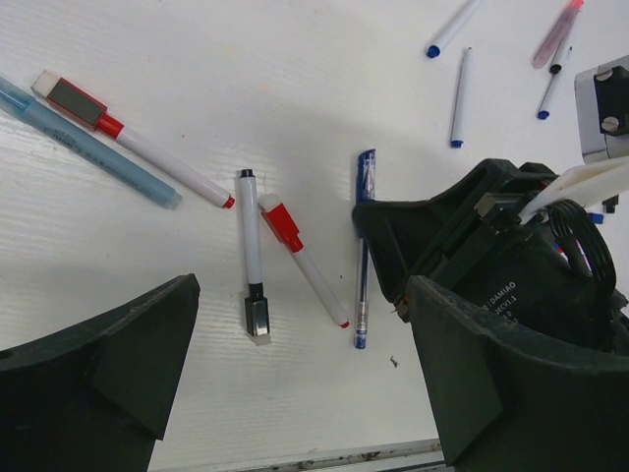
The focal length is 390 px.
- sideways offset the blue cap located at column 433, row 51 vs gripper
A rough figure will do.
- right 0.10 metres
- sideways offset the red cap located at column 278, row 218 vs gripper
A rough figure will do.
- left 0.02 metres
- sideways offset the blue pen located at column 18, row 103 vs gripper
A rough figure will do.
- left 0.13 metres
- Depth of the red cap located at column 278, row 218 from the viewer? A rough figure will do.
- 0.24 metres
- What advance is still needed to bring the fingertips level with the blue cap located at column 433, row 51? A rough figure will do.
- 0.22 metres
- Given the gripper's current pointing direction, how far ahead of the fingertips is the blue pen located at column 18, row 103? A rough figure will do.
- 0.08 metres
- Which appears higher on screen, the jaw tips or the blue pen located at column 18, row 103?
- the blue pen located at column 18, row 103
